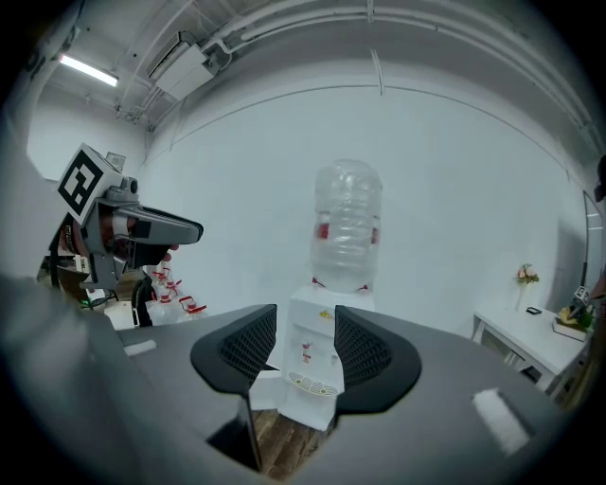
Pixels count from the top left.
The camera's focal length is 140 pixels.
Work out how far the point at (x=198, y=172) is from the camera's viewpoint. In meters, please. 1.125 m
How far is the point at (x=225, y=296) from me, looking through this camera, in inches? 37.5 in
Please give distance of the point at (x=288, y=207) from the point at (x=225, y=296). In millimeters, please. 799 mm
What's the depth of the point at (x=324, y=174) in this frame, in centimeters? 49.6 cm
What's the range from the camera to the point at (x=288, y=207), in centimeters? 80.9 cm
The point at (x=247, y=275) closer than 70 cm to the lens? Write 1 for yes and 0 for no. 0
